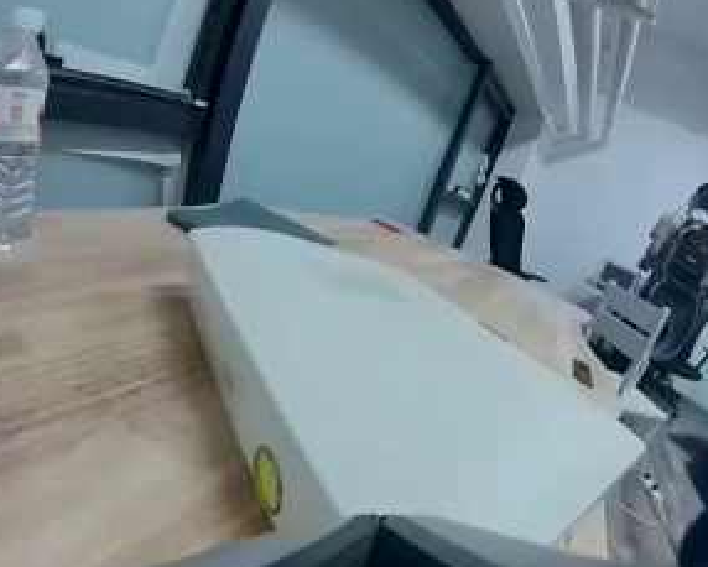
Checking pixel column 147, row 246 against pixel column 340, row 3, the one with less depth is pixel column 147, row 246.
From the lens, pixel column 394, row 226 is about 125.6 cm away.
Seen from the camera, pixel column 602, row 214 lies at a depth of 342.8 cm.
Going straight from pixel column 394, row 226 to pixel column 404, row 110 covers 88.0 cm.
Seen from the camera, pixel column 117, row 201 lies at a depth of 91.1 cm.
